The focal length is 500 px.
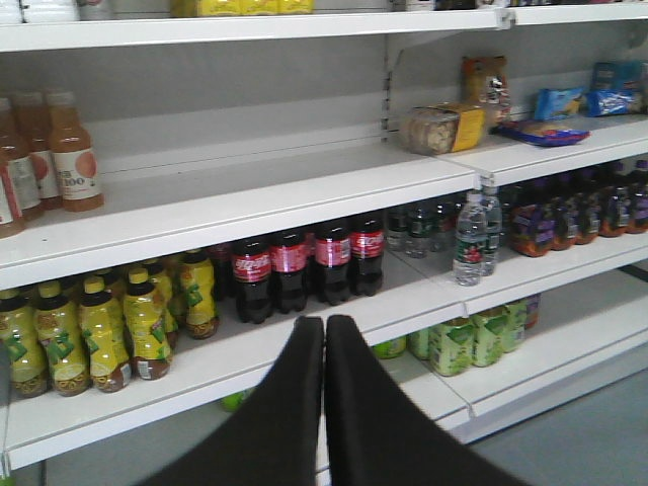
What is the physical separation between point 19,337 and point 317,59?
79.8cm

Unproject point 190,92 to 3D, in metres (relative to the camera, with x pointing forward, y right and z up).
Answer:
(1.036, -0.268, 0.280)

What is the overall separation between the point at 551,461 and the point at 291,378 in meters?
1.368

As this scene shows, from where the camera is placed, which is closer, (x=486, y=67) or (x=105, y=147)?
(x=105, y=147)

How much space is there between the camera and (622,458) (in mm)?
1214

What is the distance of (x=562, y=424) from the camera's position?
51.86 inches

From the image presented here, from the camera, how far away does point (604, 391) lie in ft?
4.693

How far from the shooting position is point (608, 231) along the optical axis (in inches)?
54.39

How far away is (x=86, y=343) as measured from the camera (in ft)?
2.827

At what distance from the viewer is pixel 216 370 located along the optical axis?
91.4cm

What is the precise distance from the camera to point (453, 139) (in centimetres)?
111.9

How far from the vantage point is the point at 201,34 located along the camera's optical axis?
0.669 metres

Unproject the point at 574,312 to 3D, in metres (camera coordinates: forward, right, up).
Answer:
(1.508, 0.759, -0.252)

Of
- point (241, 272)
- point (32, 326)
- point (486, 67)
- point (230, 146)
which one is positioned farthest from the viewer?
point (486, 67)

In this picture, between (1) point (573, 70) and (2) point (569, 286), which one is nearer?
(1) point (573, 70)

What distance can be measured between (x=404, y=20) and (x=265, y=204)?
1.245 feet

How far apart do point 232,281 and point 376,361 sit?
3.297ft

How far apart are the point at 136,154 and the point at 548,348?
3.740 feet

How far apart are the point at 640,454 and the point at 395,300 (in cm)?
73.0

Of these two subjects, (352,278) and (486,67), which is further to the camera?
(486,67)

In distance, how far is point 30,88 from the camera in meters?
0.920

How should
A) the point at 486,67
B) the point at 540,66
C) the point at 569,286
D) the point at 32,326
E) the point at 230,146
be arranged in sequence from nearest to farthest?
1. the point at 32,326
2. the point at 230,146
3. the point at 486,67
4. the point at 540,66
5. the point at 569,286

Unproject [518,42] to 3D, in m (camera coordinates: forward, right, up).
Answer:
(1.375, 0.540, 0.509)
